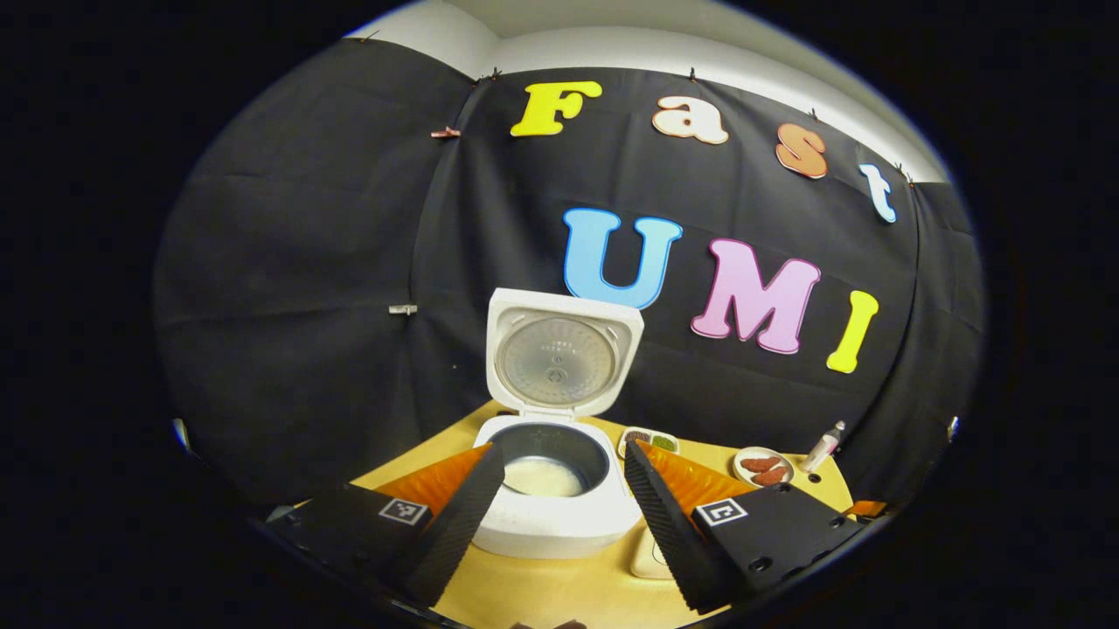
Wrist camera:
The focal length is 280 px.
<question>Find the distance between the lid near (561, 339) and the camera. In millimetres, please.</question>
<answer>It's 437mm away.</answer>
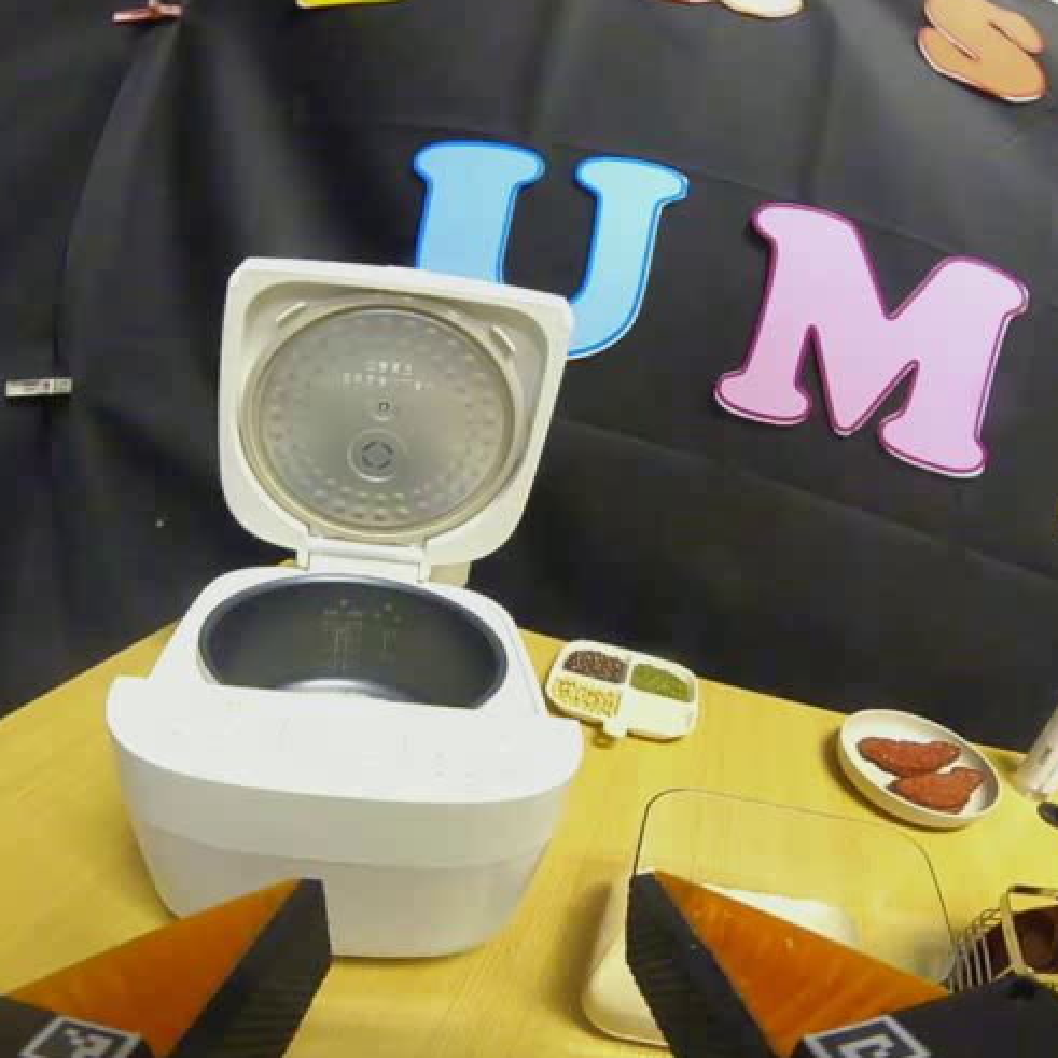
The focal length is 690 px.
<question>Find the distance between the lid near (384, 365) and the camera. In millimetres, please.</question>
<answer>It's 452mm away.</answer>
